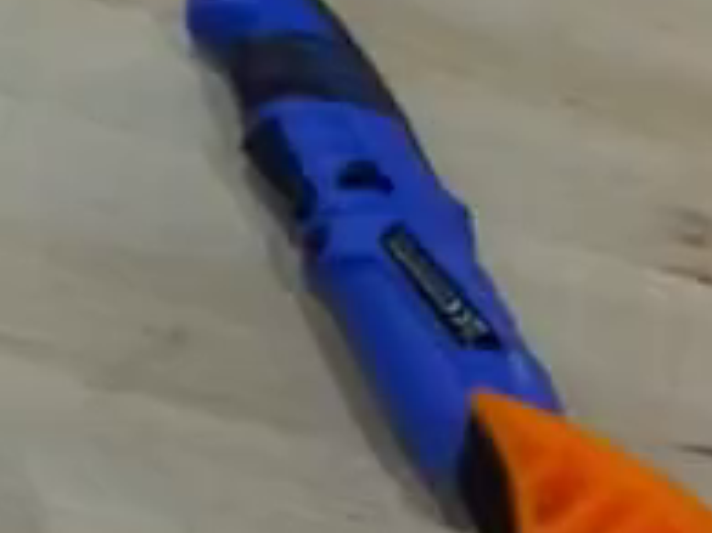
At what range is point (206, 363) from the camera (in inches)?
17.24

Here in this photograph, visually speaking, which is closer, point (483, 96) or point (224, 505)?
point (224, 505)

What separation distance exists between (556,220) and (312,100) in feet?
0.351

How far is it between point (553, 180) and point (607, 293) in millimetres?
45

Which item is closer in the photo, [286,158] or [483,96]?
[286,158]

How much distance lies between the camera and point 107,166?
0.456 meters

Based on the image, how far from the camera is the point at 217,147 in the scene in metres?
0.468

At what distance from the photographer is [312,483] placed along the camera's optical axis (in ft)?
1.417

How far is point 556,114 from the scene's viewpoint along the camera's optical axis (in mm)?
504

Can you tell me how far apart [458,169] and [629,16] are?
0.095m

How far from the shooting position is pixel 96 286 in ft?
1.438

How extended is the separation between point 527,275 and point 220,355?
0.365 feet

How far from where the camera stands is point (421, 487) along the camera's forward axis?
0.435 meters

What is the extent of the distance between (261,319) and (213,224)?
0.122 ft

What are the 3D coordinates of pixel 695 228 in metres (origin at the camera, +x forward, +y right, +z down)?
(0.500, 0.116, -0.013)

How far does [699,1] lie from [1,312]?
28.7 centimetres

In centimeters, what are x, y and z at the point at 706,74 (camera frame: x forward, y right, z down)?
(52.5, 12.4, -6.9)

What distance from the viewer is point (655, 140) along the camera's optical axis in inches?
20.06

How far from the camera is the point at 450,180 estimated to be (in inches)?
19.06

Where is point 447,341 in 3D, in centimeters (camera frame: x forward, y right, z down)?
(38.3, 2.4, 2.1)
